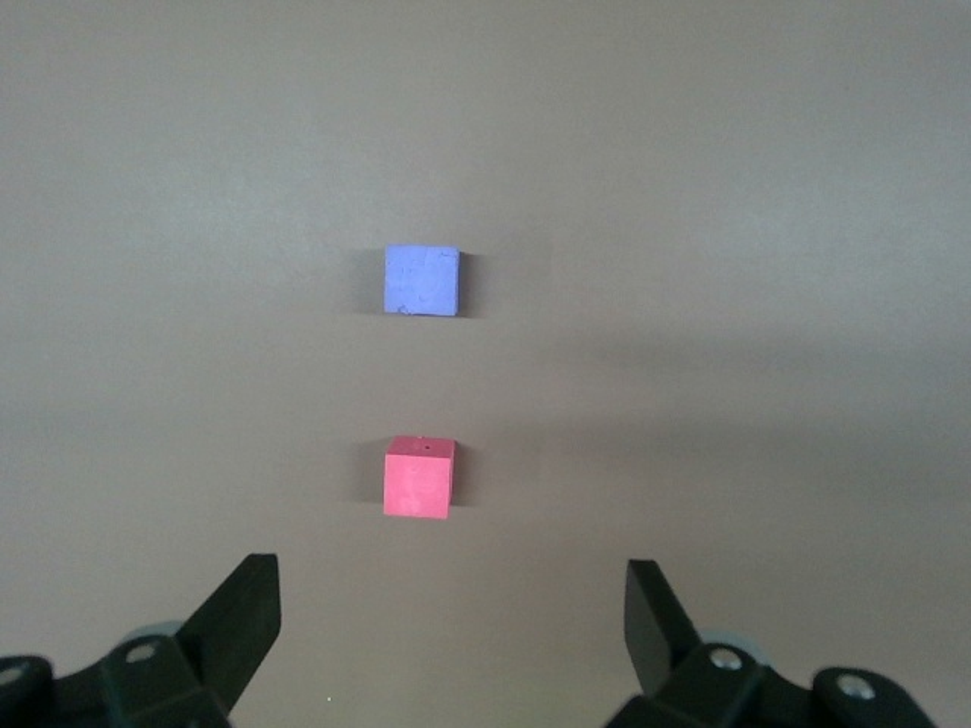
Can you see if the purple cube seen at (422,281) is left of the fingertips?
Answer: Yes
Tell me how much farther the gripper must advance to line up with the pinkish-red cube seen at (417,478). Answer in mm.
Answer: Something like 369 mm.
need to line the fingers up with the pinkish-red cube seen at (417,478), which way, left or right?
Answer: The answer is left.
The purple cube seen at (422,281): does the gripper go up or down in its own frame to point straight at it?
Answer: Shift up.
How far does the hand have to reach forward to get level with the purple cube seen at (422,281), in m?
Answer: About 0.357 m.
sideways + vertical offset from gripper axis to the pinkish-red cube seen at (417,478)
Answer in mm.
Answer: It's 56 mm left and 69 mm down.
